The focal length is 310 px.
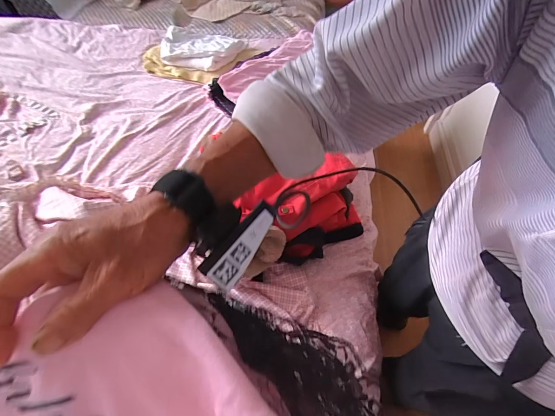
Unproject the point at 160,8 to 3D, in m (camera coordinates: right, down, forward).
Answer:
(-0.611, -1.043, 1.618)

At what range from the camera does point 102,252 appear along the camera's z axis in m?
0.189

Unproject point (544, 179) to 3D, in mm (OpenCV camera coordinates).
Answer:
(199, -21, 231)

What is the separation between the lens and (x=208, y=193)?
0.220 m

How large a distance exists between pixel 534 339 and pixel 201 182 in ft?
1.178

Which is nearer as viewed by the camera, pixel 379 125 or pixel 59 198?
pixel 379 125

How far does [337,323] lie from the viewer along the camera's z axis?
673mm

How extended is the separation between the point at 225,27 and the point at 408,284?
1.642 metres

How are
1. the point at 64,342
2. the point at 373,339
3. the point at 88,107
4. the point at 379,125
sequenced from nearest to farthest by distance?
the point at 64,342
the point at 379,125
the point at 373,339
the point at 88,107

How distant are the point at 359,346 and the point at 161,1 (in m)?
1.850

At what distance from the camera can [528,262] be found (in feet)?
0.835

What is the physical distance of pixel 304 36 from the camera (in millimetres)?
1132

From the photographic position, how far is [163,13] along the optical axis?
1630mm

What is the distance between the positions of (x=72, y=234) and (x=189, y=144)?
0.822 m

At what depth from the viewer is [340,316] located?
683 mm

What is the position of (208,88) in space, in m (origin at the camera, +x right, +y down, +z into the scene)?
(-0.226, -0.388, 1.007)

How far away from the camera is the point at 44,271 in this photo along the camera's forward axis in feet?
0.615

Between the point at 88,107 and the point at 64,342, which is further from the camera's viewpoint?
the point at 88,107

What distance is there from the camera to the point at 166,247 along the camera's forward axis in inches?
8.15

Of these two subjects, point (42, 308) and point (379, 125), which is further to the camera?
point (379, 125)

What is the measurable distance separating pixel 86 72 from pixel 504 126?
50.27 inches

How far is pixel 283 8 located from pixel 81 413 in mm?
2037

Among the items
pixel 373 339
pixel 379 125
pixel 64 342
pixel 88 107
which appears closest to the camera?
pixel 64 342
